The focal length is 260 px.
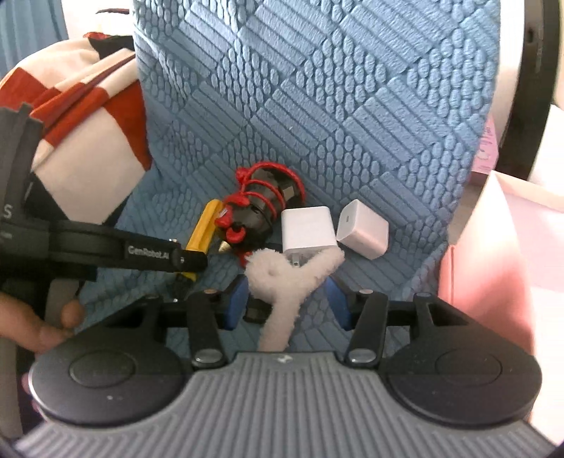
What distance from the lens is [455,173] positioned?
0.175 meters

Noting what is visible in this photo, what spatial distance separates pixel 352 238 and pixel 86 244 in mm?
193

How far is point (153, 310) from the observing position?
0.077 meters

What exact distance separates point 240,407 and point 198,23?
0.269 meters

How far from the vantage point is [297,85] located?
0.624 feet

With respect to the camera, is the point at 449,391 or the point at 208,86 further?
the point at 208,86

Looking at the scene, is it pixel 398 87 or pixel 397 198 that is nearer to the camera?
pixel 398 87

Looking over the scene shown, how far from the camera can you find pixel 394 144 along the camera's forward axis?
0.618ft

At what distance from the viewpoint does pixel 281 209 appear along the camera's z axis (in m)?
0.254

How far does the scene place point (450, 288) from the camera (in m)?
0.180

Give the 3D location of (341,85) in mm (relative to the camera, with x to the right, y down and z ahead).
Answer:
(42, -105, 177)

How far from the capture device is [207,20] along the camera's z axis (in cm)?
17.2

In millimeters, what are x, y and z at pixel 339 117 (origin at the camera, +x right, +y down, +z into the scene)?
(42, -83, 193)

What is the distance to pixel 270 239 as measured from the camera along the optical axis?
9.89 inches

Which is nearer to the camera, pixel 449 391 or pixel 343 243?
pixel 449 391

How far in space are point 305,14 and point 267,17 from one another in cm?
3.1

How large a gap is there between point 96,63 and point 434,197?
0.440 metres

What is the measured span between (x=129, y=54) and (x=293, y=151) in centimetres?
29.2

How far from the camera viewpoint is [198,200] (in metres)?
0.290

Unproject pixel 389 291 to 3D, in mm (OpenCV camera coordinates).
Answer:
(88, 60, 205)

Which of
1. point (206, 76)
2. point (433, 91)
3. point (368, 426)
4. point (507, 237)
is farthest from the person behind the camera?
point (206, 76)

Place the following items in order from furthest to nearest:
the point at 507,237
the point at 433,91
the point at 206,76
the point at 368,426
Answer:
1. the point at 206,76
2. the point at 433,91
3. the point at 507,237
4. the point at 368,426

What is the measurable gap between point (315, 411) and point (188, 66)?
0.272 meters
